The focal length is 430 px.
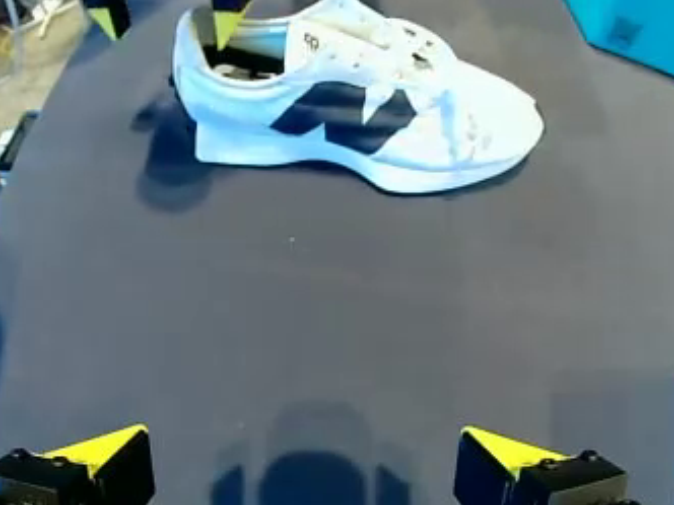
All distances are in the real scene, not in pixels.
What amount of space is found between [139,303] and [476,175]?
0.27 m

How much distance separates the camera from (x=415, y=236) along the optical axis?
315mm

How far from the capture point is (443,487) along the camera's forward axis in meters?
0.24

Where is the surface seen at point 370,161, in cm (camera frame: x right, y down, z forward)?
(2.6, -6.9, 31.6)

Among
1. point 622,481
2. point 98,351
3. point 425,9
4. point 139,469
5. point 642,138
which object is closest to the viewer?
point 622,481

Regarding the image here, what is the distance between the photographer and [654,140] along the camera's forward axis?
1.230ft

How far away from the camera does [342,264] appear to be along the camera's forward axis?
305mm

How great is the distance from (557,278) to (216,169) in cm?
28.8

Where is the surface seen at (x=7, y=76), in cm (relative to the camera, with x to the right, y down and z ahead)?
(-160.4, -92.1, 151.8)

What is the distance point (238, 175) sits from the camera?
1.100 ft

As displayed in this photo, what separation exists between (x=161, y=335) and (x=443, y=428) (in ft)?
0.67

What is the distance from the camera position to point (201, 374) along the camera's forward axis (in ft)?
0.89

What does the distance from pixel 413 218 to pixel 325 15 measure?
16.6cm

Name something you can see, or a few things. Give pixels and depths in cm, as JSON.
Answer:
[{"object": "shoe", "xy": [384, 116], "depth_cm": 28.4}]

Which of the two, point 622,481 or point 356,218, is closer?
point 622,481

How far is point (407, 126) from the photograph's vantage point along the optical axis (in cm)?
29.0

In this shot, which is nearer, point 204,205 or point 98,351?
point 98,351

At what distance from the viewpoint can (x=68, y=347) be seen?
27.3cm
